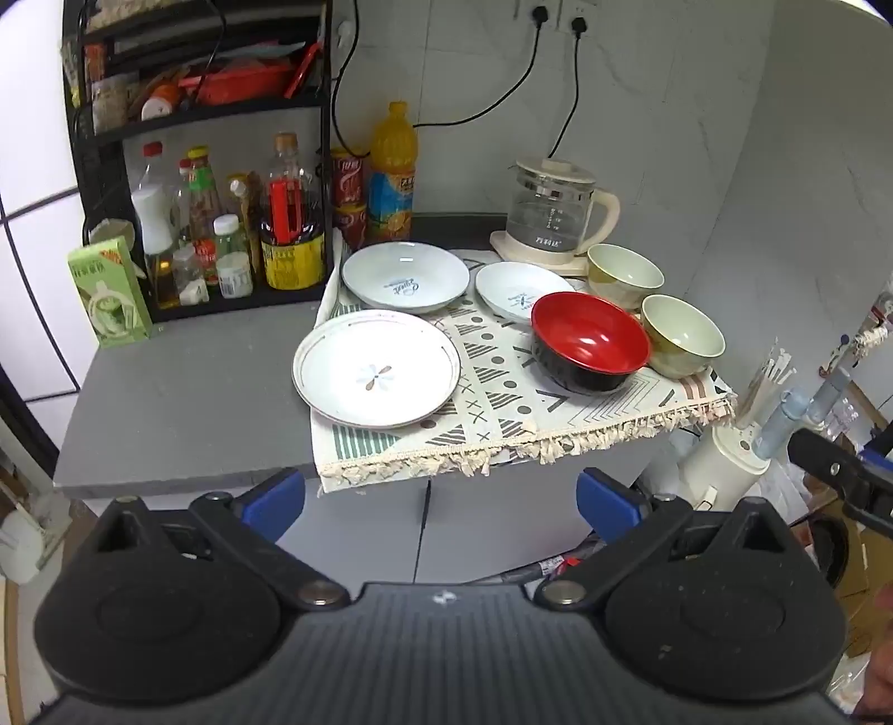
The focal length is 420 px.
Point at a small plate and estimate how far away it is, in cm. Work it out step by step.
Position in the image: (370, 368)
Opposite edges: (292, 369), (460, 369)
Size in pixels = 460 - 292 = 168 px
Physical size ≈ 20.1 cm
Distance = focal length × physical size / size in pixels = 420 × 20.1 / 168 = 50.2 cm
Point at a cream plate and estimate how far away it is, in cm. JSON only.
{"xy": [509, 288], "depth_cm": 68.2}
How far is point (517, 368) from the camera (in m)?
0.54
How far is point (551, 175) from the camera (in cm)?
60.5
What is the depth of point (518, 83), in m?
0.64
